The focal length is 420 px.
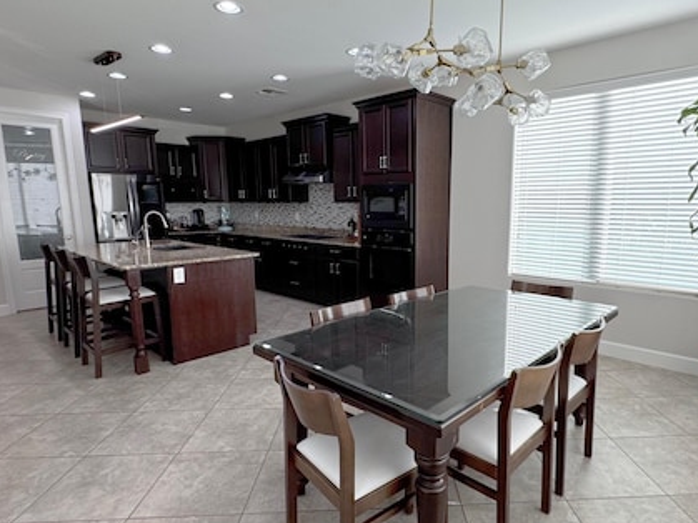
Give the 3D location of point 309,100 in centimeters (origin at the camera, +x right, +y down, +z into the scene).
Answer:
(-49, -213, 580)

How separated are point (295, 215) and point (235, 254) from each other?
9.87ft

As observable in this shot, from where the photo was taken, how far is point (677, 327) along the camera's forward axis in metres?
3.06

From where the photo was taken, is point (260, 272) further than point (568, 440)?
Yes

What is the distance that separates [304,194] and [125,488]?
4.84 metres

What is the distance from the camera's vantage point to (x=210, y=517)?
6.18ft

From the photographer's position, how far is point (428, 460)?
4.02 ft

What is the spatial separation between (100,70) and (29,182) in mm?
2026

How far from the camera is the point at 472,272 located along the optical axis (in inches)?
172

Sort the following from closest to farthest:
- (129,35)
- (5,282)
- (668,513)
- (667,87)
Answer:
(668,513) → (667,87) → (129,35) → (5,282)

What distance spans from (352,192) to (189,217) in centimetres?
364

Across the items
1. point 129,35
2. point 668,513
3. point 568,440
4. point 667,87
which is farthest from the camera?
point 129,35

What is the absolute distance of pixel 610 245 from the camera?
3404 mm

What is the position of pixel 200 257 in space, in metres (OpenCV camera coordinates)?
(-1.22, -0.03, 3.75)

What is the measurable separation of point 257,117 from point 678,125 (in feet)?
18.9

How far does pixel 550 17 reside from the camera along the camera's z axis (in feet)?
9.48

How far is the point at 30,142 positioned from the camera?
224 inches

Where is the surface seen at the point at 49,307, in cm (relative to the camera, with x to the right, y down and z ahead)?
(-303, 48, 473)

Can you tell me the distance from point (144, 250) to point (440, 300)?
2964mm

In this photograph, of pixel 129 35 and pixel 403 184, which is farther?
pixel 403 184

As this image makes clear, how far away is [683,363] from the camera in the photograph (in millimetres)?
3030

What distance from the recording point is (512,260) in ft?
13.3

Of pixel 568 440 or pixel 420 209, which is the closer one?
pixel 568 440
